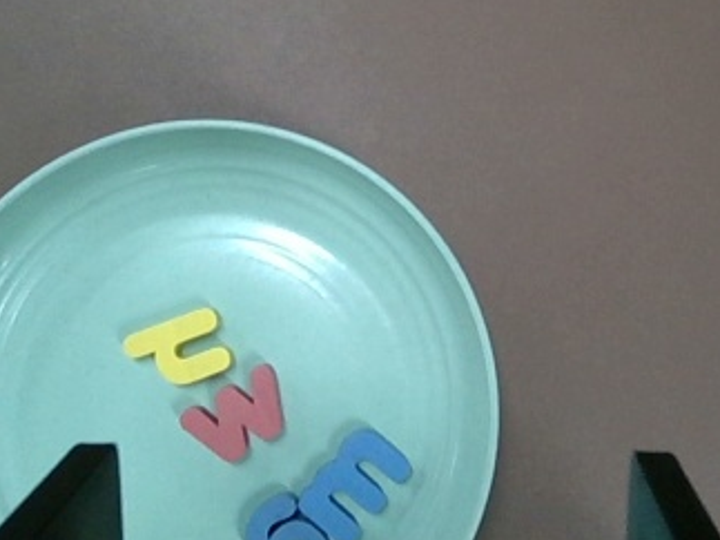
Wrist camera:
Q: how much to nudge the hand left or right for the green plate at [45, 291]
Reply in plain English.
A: Roughly 12.6 centimetres left.
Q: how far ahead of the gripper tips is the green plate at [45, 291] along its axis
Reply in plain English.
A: The green plate at [45, 291] is 14.2 centimetres ahead.
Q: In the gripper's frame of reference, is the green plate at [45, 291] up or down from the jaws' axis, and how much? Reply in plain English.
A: Moving 0.5 centimetres up aligns it.
